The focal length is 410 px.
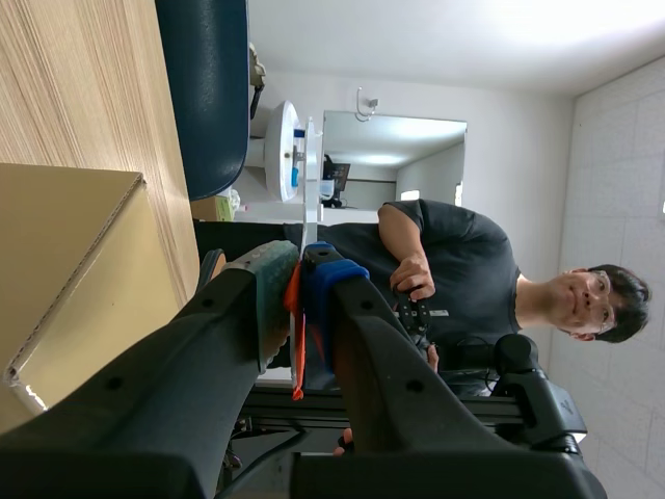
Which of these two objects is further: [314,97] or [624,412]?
[314,97]

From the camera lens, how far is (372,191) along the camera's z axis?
3.020 metres

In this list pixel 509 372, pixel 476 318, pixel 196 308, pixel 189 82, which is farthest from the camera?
pixel 476 318

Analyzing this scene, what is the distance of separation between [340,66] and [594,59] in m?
1.296

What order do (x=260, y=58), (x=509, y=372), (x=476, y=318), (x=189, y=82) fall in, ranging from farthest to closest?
1. (x=260, y=58)
2. (x=476, y=318)
3. (x=509, y=372)
4. (x=189, y=82)

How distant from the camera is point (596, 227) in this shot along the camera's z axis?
2213 mm

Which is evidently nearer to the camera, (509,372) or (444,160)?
(509,372)

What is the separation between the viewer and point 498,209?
2.513 m

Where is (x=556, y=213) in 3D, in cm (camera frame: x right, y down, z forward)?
(134.7, -20.8, 250.3)

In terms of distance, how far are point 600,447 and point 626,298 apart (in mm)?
1690

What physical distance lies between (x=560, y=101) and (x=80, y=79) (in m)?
2.763

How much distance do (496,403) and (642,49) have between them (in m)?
1.887

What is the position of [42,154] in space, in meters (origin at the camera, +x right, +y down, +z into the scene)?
(-0.187, -0.058, 0.253)

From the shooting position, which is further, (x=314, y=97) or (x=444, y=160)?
(x=444, y=160)

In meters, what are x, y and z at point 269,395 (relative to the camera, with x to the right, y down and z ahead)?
(-0.142, 0.304, 0.832)

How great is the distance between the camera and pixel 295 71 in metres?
2.457

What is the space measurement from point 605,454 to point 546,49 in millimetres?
2069

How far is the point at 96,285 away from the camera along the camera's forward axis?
5.36 inches

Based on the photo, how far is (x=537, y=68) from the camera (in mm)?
2118

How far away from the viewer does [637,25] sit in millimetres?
1637

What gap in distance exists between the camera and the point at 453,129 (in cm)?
253.2

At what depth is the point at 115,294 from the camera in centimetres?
14.9

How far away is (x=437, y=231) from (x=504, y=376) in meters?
0.364
